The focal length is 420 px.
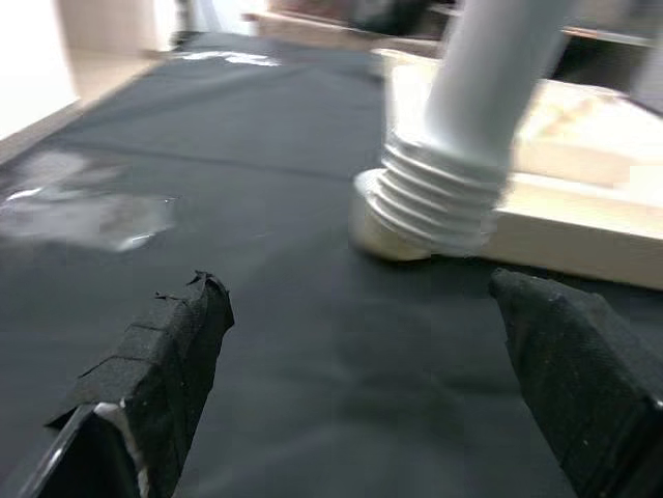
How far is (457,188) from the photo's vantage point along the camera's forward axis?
0.535 feet

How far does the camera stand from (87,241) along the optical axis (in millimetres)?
219

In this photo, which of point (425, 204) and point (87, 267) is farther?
point (87, 267)

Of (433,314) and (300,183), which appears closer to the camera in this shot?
(433,314)

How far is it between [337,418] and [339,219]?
14.1 cm

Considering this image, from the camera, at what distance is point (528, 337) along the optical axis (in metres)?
0.088

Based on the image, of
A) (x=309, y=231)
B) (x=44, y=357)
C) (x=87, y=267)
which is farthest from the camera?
(x=309, y=231)

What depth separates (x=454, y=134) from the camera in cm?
16.7

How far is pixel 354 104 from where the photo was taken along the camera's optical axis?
1.568 feet

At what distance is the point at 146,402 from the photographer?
6.3 centimetres

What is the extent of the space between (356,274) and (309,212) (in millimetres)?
66

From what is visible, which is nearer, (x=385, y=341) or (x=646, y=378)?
(x=646, y=378)

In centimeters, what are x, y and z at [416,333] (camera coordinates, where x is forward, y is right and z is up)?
(19.3, 3.8, -3.9)

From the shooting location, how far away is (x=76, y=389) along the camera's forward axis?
6.0 centimetres

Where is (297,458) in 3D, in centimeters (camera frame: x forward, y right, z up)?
(13.9, -1.2, -6.9)

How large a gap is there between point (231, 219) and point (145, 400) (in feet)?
0.648

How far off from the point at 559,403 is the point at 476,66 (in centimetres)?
12.8

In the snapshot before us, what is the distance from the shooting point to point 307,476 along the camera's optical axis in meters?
0.134

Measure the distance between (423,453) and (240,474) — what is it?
0.061 m

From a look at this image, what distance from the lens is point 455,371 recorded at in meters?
0.177

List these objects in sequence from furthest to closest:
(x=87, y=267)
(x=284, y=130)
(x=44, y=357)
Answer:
(x=284, y=130)
(x=87, y=267)
(x=44, y=357)

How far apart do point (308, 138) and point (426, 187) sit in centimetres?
22.6

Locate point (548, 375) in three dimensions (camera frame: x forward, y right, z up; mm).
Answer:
(80, 41, -24)
